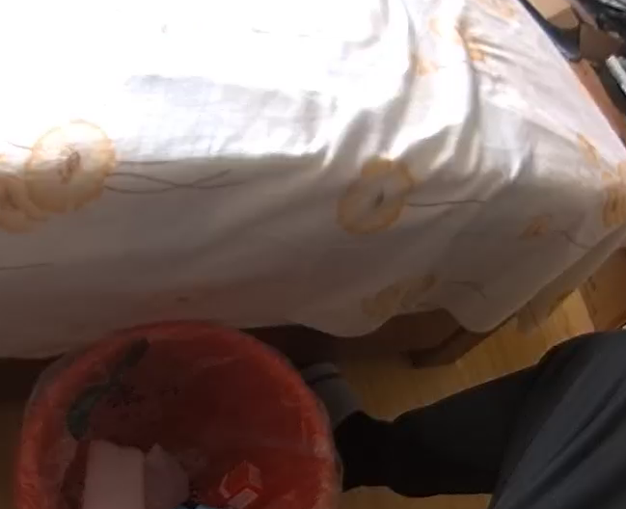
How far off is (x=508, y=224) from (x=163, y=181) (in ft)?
1.090

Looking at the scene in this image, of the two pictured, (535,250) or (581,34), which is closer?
(535,250)

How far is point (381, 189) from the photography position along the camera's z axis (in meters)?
0.458

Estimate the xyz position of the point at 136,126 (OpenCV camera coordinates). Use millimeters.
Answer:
(-114, -89, 384)

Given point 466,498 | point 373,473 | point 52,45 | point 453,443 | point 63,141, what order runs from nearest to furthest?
point 63,141, point 52,45, point 453,443, point 373,473, point 466,498

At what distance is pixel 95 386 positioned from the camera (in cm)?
53.1

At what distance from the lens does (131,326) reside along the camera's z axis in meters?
0.537

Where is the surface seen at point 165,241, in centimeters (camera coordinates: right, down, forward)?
(-10.4, -1.1, 41.7)

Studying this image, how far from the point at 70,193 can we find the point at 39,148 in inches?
1.45

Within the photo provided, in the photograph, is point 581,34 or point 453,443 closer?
point 453,443

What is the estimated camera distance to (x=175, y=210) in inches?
15.70

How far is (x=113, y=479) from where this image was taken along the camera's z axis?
595mm

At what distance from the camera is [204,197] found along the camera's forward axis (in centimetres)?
40.1

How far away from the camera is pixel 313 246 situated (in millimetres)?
480

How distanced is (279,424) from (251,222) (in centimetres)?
27.6

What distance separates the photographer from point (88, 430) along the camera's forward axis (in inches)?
23.76

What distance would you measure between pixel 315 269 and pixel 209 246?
0.374ft

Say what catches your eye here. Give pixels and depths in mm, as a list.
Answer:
- orange-red liner (40, 467): 470 mm
- small red-white box (242, 497): 637 mm
